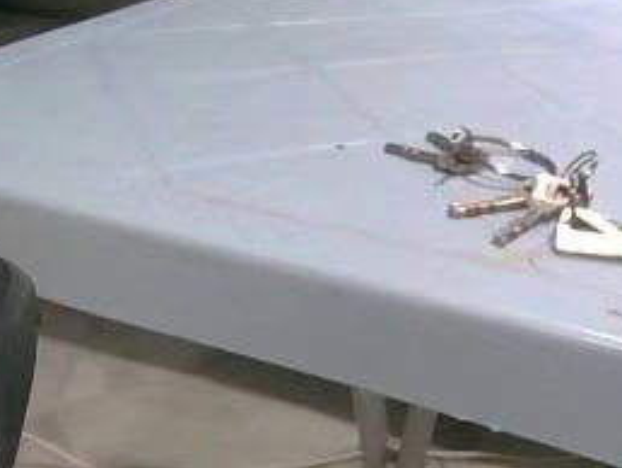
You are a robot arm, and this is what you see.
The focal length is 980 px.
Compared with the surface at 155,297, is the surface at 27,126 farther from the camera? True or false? true
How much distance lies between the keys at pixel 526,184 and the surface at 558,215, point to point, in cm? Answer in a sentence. Between the keys at pixel 526,184 and the surface at 558,215, the distance is 3.3 cm.
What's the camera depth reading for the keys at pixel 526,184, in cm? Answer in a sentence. The keys at pixel 526,184 sits 39.6 cm from the camera.
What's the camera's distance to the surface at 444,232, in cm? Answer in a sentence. The surface at 444,232 has a depth from the camera of 34.8 cm.
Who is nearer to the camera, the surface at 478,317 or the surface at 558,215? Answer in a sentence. Of the surface at 478,317 and the surface at 558,215, nearest the camera position is the surface at 478,317.
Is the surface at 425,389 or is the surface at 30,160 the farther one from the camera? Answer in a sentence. Of the two, the surface at 425,389 and the surface at 30,160, the farther is the surface at 30,160.
